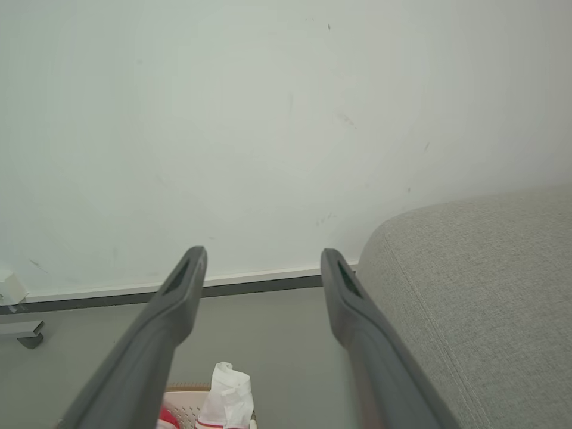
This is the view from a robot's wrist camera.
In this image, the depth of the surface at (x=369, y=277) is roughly 40cm.
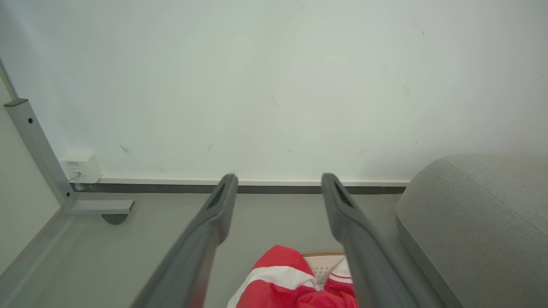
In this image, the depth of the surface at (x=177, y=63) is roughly 56cm.
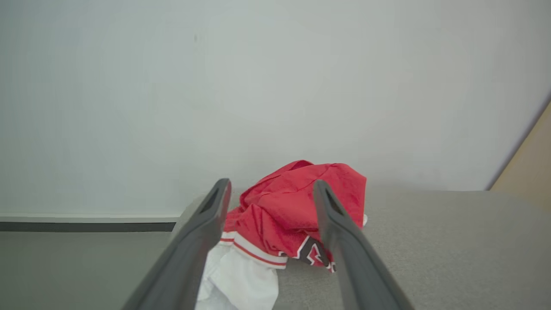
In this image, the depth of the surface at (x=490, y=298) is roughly 25cm.
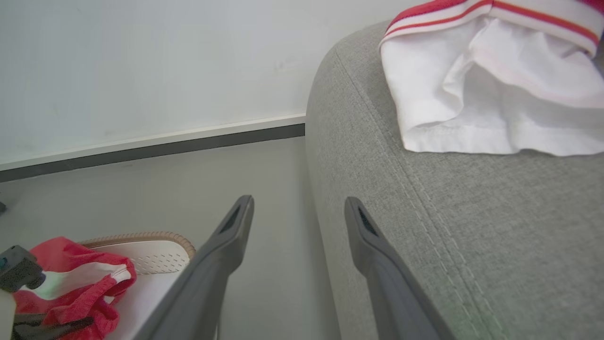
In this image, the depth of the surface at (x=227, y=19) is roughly 44cm.
